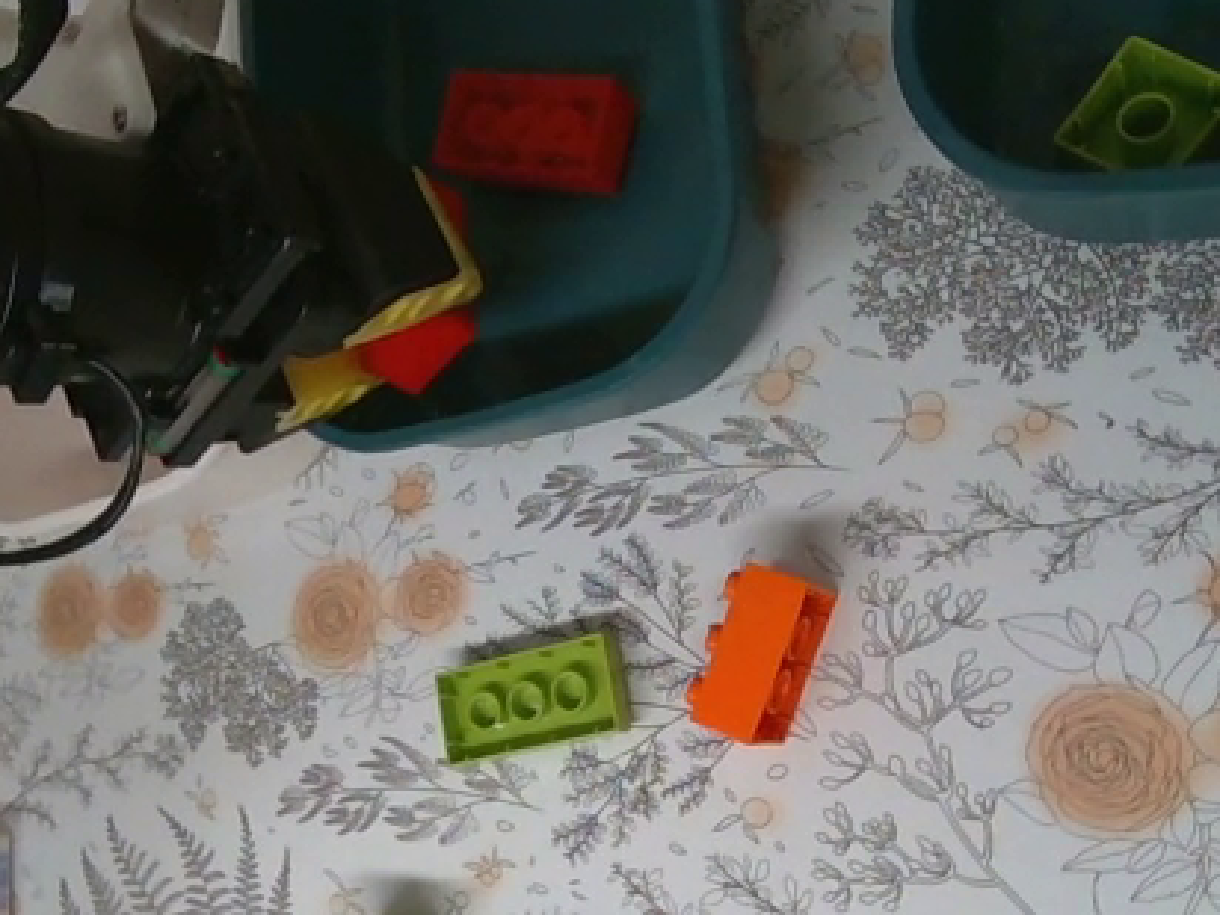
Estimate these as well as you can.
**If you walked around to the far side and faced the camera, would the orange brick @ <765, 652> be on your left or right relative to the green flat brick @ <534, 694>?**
left

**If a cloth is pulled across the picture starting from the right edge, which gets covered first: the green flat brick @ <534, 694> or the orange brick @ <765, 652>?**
the orange brick

